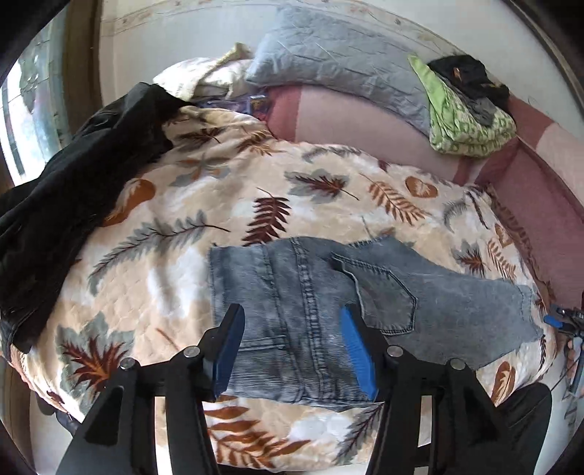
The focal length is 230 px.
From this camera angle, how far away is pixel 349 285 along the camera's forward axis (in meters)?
0.25

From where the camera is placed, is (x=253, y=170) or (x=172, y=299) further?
(x=253, y=170)

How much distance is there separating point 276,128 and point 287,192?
33.6 centimetres

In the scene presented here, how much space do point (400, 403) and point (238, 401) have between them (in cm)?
18.6

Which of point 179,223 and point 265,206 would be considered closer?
point 179,223

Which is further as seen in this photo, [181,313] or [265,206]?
[265,206]

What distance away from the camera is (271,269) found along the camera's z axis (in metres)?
0.25

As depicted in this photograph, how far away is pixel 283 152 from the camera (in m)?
0.54

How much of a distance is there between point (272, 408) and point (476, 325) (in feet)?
1.16

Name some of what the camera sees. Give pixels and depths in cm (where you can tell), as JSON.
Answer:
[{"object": "grey pillow", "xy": [343, 69], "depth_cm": 47.2}, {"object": "leaf-patterned blanket", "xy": [219, 205], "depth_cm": 34.0}, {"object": "grey-blue denim pants", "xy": [329, 303], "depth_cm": 22.8}, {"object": "pink mattress", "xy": [365, 124], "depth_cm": 59.0}, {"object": "black jacket", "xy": [73, 190]}]

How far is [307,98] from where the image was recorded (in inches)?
21.89

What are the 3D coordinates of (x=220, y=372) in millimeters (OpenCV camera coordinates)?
(-26, 44, 71)

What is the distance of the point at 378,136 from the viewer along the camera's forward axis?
0.61 m

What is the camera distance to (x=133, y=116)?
0.30 metres

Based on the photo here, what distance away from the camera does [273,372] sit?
6.87 inches

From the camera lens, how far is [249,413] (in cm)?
17.5

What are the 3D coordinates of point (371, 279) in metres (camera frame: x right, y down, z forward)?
(0.108, 0.038, 0.284)

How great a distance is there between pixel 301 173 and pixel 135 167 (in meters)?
0.36
